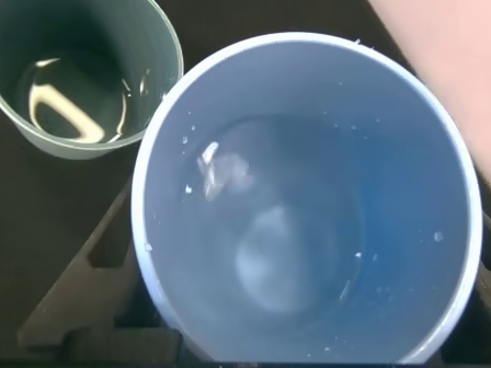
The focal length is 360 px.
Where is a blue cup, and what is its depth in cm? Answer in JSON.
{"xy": [306, 202], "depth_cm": 12.4}
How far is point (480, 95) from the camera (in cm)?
39.2
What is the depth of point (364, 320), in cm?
9.5
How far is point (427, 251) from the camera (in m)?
0.087
